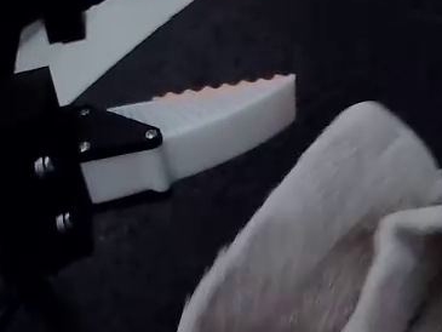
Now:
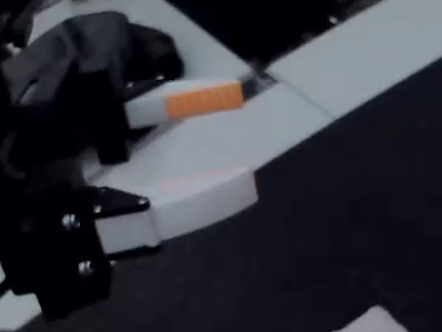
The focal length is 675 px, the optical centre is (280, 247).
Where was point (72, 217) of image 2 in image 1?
moved
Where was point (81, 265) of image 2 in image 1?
moved
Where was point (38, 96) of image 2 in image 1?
moved
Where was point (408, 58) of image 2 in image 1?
out of view
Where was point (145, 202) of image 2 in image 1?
moved
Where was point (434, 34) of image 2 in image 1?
out of view
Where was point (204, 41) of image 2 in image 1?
out of view
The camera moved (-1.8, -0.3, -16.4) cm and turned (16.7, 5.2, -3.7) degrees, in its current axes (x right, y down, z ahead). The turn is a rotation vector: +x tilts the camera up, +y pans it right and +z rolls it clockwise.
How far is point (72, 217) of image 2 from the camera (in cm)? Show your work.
In image 1: it moved, so can't triangulate
Estimated depth ≈ 22.5 cm
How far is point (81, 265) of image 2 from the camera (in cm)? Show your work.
In image 1: it moved, so can't triangulate
Estimated depth ≈ 23.5 cm
